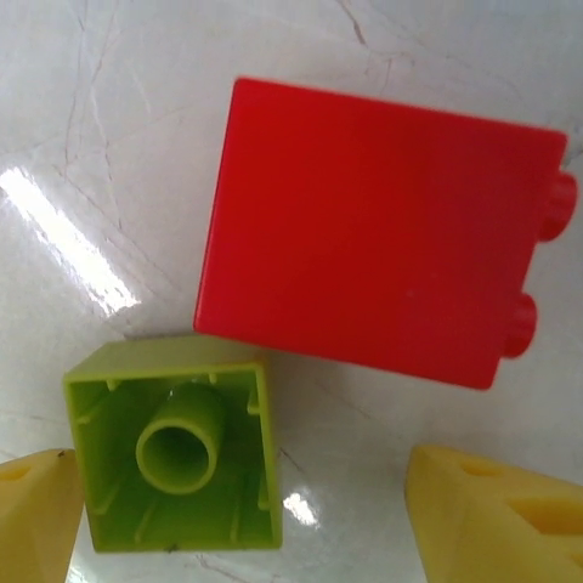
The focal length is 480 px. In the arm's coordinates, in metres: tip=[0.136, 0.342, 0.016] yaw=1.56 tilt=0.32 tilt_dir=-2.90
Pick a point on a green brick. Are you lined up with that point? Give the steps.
Green brick: at (169, 413)
Spot straight below the gripper: (242, 473)
Gap right in the image ~ -0.010 m
Gap up in the image ~ 0.018 m
Image right, in the arm's axes = (cos(yaw), sin(yaw)) = (cos(1.56), sin(1.56)) = (0.011, 1.000)
Image up, in the arm's axes = (-sin(yaw), cos(yaw)) = (-1.000, 0.011)
Move = gap right * image right + gap up * image up = -0.010 * (0.011, 1.000) + 0.018 * (-1.000, 0.011) = (-0.018, -0.010) m
Target = tip + move = (0.136, 0.342) + (-0.018, -0.010) = (0.118, 0.332) m
Distance to move = sqrt((-0.018)**2 + (-0.010)**2) = 0.021 m
Lined up (within 0.02 m)? 0.021 >= 0.02, so no
